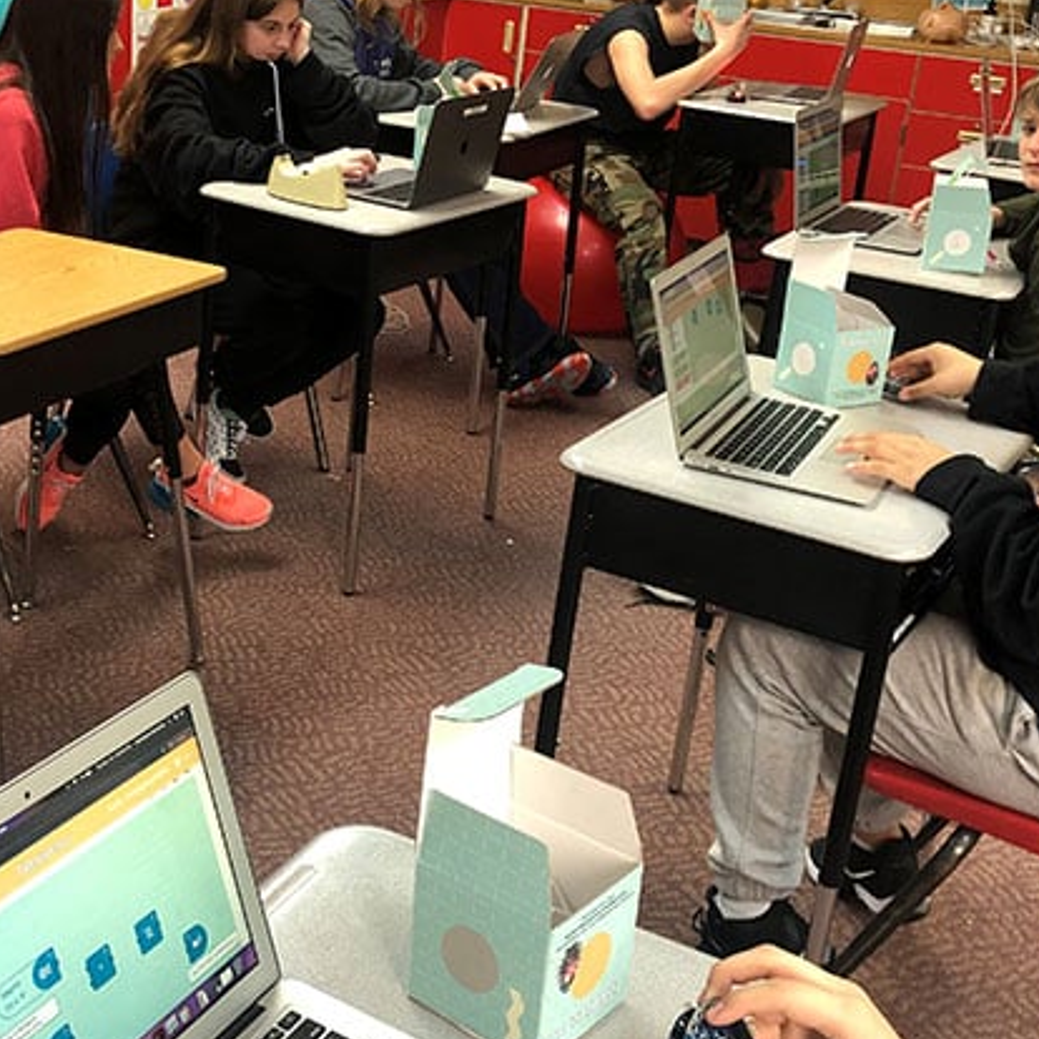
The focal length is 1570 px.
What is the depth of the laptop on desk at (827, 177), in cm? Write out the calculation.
Endpoints: (817, 102), (915, 255)
Actual span ≈ 39.5 cm
Span in the image = √((915 − 817)² + (255 − 102)²) = 182 px
Depth = focal length × actual span / span in the image = 1570 × 39.5 / 182 = 340.7 cm
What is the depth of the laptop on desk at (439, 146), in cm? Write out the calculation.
Endpoints: (506, 89), (398, 209)
Actual span ≈ 32.8 cm
Span in the image = √((506 − 398)² + (209 − 89)²) = 161 px
Depth = focal length × actual span / span in the image = 1570 × 32.8 / 161 = 319.9 cm
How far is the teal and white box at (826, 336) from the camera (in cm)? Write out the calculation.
Endpoints: (843, 290), (824, 406)
Actual span ≈ 16.8 cm
Span in the image = √((843 − 824)² + (406 − 290)²) = 118 px
Depth = focal length × actual span / span in the image = 1570 × 16.8 / 118 = 223.5 cm
